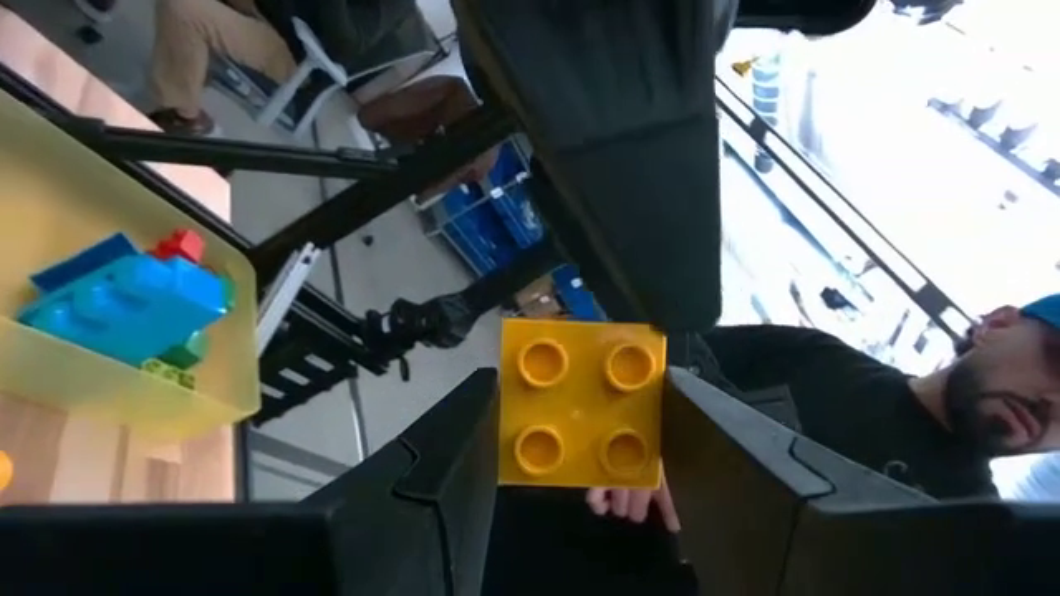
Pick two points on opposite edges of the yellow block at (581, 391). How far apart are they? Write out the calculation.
Real size ≈ 3.2 cm
Edges: (577, 486), (584, 321)
Size in pixels = √((584 − 577)² + (486 − 321)²) = 165 px
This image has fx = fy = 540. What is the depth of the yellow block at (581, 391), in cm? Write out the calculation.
Distance from the camera = focal length × real size / size in pixels = 540 × 3.2 / 165 = 10.5 cm
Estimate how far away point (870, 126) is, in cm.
271.8
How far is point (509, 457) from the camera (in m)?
0.103
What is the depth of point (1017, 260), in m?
2.124
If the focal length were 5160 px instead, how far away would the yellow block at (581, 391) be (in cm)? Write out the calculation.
Distance from the camera = focal length × real size / size in pixels = 5160 × 3.2 / 165 = 100.1 cm
